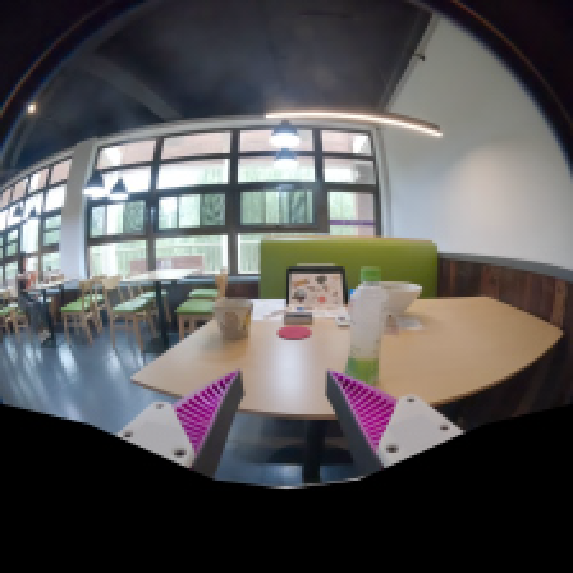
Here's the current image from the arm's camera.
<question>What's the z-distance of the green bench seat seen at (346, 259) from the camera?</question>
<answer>about 143.5cm</answer>
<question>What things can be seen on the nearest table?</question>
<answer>Bottle, brownish cup, white bowl, red disc, sticker-covered dark-edged panel, papers</answer>
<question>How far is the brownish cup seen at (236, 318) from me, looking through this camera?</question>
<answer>about 52.2cm</answer>
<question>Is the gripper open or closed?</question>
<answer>Open</answer>
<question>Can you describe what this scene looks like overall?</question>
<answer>It is a bright indoor seating area, like a café or canteen, with large windows, hanging lamps and wooden tables. A gripper faces a light wood table with several items on it, and there is a green padded bench behind it. More tables and chairs with green seats are off to the left.</answer>
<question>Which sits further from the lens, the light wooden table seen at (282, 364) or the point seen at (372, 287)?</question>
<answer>the light wooden table</answer>
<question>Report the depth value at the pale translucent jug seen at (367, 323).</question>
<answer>about 30.4cm</answer>
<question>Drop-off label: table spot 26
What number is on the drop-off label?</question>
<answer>26</answer>
